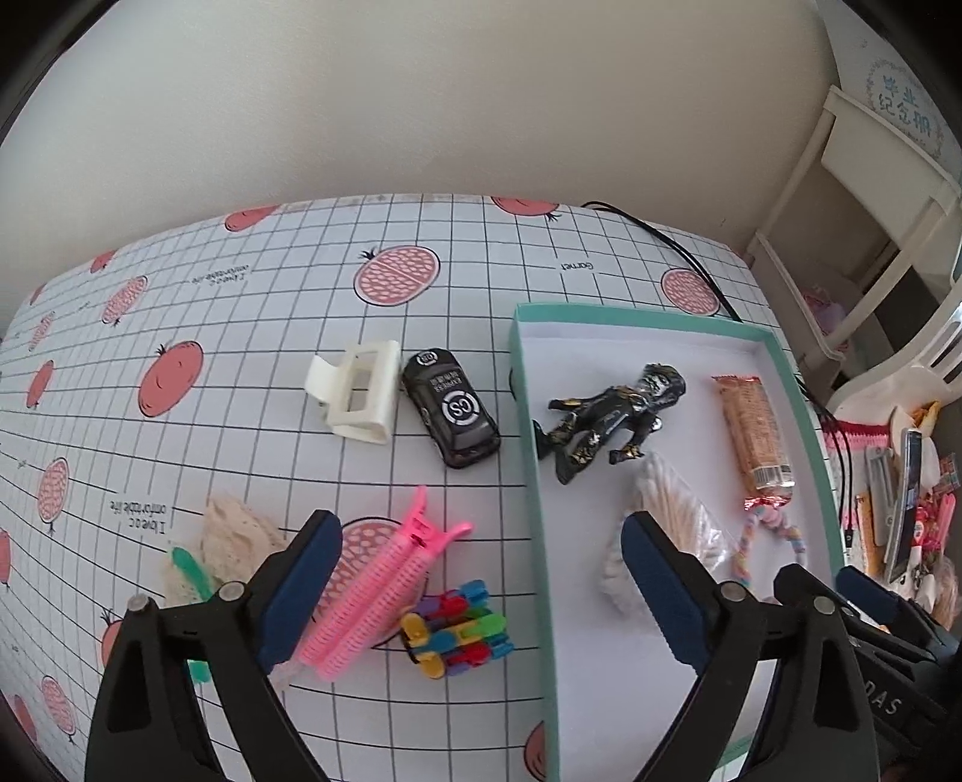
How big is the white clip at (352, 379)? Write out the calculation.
Physical size: about 5.0 cm
Edges: (344, 437), (357, 345)
Size in pixels = sqrt((357 - 344)^2 + (437 - 345)^2) = 93 px
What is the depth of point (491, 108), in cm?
28.0
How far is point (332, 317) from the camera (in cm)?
23.0
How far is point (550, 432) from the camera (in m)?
0.187
